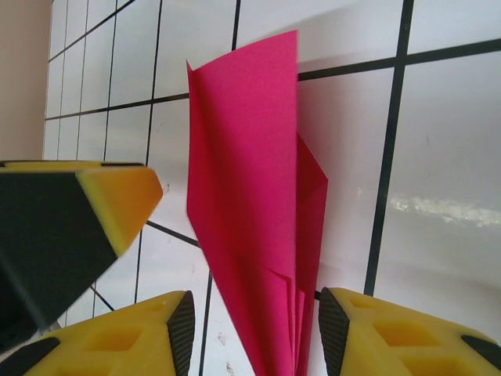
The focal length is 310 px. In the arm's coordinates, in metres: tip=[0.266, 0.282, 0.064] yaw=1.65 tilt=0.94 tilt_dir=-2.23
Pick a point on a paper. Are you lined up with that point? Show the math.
Paper: pixel (268, 290)
Spot straight below the gripper: (346, 281)
Offset right in the image ≈ -0.031 m
Offset up in the image ≈ -0.005 m
Image right, in the arm's axes = (cos(yaw), sin(yaw)) = (cos(1.65), sin(1.65)) = (-0.079, 0.997)
Image up, in the arm's axes = (-sin(yaw), cos(yaw)) = (-0.997, -0.079)
Move = offset right * image right + offset up * image up = -0.031 * (-0.079, 0.997) + (-0.005) * (-0.997, -0.079) = (0.007, -0.031) m
New position = tip + move = (0.266, 0.282) + (0.007, -0.031) = (0.273, 0.251) m
Distance to move = sqrt(0.007^2 + (-0.031)^2) = 0.032 m
Lined up (within 0.02 m)? 0.032 >= 0.02, so no
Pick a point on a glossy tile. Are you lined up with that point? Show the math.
Glossy tile: pixel (441, 256)
Spot straight below the gripper: (346, 281)
Offset right in the image ≈ 0.036 m
Offset up in the image ≈ 0.012 m
Image right, in the arm's axes = (cos(yaw), sin(yaw)) = (cos(1.65), sin(1.65)) = (-0.079, 0.997)
Image up, in the arm's axes = (-sin(yaw), cos(yaw)) = (-0.997, -0.079)
Move = offset right * image right + offset up * image up = 0.036 * (-0.079, 0.997) + 0.012 * (-0.997, -0.079) = (-0.015, 0.035) m
New position = tip + move = (0.266, 0.282) + (-0.015, 0.035) = (0.251, 0.317) m
Distance to move = sqrt((-0.015)^2 + 0.035^2) = 0.038 m
Lined up (within 0.02 m)? 0.038 >= 0.02, so no
